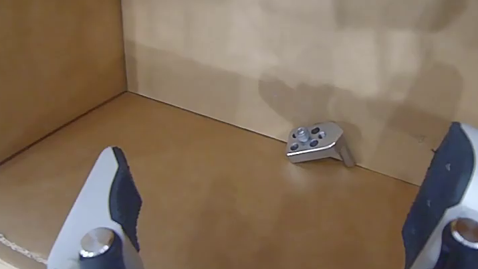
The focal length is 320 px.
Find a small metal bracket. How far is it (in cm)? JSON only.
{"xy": [323, 140], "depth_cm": 22.2}
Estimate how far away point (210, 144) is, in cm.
23.7
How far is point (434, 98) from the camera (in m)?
0.203
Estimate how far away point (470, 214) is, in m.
0.076
